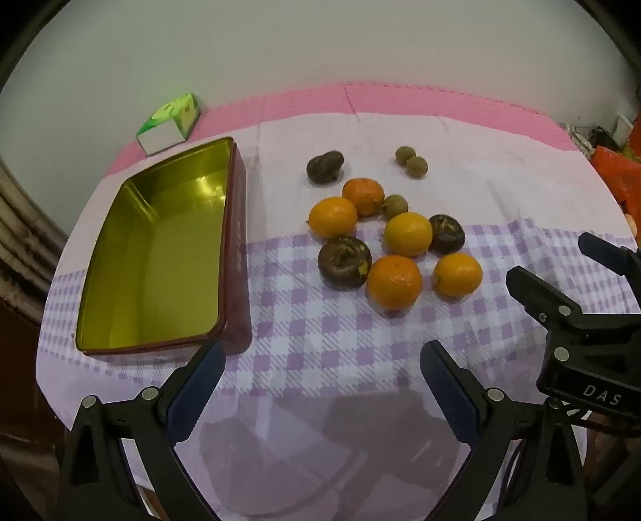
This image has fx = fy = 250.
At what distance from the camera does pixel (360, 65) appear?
36.6 cm

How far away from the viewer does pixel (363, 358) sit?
16.8 cm

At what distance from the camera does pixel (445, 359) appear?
8.5 cm

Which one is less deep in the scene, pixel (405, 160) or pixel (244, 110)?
pixel (405, 160)

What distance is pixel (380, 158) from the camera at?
27.3 cm

